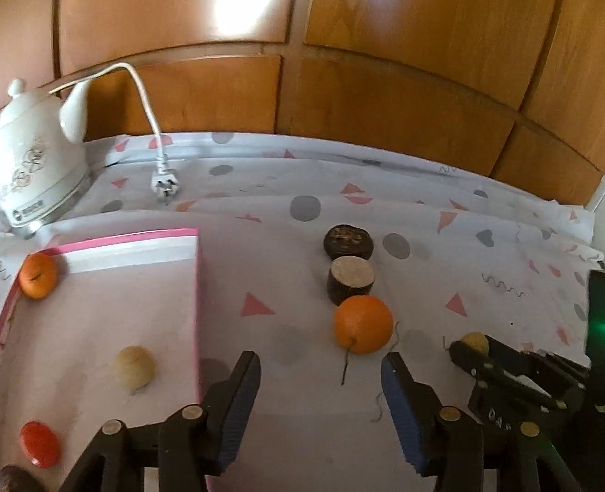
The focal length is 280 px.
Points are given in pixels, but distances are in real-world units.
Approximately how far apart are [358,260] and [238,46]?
1.061 ft

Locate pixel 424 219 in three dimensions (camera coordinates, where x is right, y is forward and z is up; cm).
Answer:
(13.5, 29.5, 3.2)

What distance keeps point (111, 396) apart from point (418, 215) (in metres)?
0.326

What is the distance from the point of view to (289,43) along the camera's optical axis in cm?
30.9

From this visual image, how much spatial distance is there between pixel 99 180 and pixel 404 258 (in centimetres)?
40.8

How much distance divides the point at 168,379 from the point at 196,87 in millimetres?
367

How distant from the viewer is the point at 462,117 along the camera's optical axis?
0.370 meters

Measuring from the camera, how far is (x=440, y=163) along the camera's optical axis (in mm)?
426

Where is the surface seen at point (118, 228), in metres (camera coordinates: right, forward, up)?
(-0.174, 0.228, 0.022)

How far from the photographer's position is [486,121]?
0.367 meters

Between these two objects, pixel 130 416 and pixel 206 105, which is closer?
pixel 130 416

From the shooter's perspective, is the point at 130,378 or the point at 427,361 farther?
the point at 427,361

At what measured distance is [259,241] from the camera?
0.817 feet

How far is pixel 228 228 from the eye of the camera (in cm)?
25.2

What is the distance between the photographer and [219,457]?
56 millimetres

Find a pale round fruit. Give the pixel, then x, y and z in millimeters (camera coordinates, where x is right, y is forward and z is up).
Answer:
(135, 368), at (-99, 133, -67)

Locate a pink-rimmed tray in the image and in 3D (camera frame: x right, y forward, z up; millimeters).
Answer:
(160, 299), at (-108, 192, -37)

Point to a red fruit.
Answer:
(39,443)

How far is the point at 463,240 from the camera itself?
304mm

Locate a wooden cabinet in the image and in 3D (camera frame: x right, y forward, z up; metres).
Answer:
(370, 48), at (0.085, 0.310, 0.272)

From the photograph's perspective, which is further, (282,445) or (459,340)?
(459,340)

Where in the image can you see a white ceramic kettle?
[29, 164]
